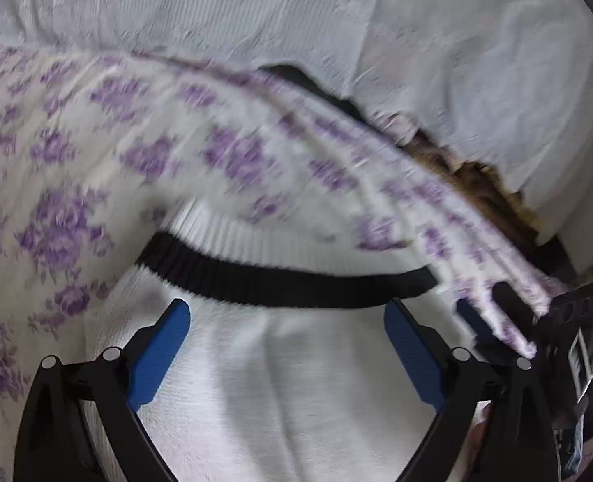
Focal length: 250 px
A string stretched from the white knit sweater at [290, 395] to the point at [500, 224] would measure 26.1 in.
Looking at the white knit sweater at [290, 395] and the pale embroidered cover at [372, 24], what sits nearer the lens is the white knit sweater.
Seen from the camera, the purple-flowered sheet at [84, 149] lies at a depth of 5.5 in.
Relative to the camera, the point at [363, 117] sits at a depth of 15.6 in.
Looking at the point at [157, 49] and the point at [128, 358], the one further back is the point at [157, 49].
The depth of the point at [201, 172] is 7.2 in.
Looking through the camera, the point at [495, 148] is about 14.8 in away.
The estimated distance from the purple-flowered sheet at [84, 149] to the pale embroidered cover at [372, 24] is 16.4 in.
